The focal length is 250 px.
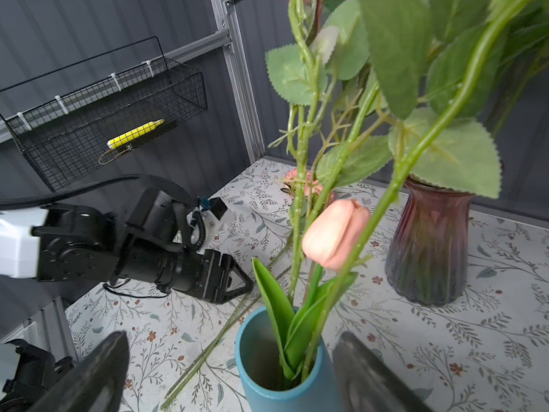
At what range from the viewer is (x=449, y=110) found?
0.407 ft

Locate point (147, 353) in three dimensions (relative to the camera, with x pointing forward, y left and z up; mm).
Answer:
(440, 235, -255)

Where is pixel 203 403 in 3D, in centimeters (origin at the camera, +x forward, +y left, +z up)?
(37.3, 10.8, -27.8)

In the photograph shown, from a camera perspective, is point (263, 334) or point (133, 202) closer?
point (263, 334)

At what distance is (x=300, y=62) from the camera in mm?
160

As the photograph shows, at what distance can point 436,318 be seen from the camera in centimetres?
42.7

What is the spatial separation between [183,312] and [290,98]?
0.464 metres

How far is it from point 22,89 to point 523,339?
912mm

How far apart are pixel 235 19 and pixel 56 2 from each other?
1.469ft

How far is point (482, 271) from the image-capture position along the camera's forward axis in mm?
475

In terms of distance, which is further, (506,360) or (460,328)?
(460,328)

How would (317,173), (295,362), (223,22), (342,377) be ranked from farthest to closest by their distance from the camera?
(223,22)
(295,362)
(317,173)
(342,377)

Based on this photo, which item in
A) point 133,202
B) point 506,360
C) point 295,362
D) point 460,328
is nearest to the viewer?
point 295,362

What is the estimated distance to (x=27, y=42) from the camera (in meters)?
0.424

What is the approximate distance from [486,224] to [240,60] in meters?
0.718

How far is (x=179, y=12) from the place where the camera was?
2.104 feet

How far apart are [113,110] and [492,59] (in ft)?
2.183

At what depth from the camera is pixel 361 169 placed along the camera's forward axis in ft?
0.541

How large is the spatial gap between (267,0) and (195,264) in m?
0.639

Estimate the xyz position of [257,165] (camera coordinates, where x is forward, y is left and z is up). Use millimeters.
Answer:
(892, 66, 133)

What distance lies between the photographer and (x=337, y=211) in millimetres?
172

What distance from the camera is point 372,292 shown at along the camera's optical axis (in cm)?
47.3

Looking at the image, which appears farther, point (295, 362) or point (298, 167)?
point (295, 362)
